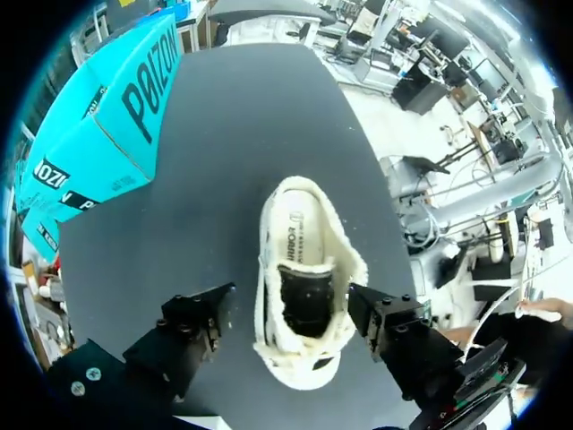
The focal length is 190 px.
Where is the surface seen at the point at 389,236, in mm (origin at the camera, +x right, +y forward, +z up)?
(163, 287, -26)

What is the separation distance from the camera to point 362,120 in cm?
137.7

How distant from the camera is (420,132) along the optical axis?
5.309 ft

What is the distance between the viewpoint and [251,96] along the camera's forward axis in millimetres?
291

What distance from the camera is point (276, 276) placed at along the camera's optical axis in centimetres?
15.5

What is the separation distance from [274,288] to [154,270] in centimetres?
17.3

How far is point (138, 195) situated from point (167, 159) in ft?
0.235

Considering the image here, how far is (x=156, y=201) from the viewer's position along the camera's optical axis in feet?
0.707

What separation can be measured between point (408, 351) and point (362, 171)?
0.300m

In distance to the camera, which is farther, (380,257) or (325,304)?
(380,257)

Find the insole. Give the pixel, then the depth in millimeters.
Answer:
(300, 236), 202 millimeters

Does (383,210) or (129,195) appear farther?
(383,210)

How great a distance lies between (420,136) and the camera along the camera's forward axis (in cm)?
159.2

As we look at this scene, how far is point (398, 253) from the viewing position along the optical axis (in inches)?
11.25

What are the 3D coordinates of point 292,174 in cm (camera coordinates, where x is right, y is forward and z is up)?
(0.2, 27.0, 6.7)

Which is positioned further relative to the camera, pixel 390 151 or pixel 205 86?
pixel 390 151

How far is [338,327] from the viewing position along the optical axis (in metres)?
0.153

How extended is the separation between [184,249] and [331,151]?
0.267m
